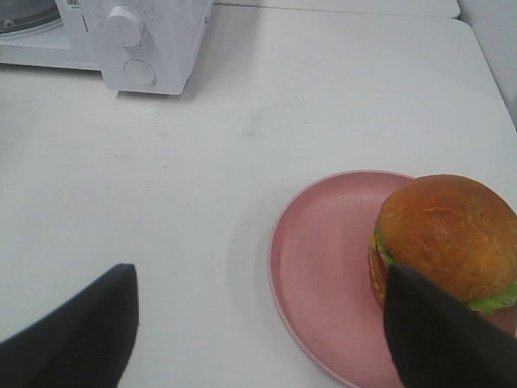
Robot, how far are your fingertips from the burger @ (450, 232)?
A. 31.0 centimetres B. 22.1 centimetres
B. 22.1 centimetres
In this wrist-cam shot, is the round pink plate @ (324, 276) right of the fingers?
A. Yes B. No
A. Yes
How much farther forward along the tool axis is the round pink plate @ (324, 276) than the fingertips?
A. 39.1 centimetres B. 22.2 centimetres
B. 22.2 centimetres
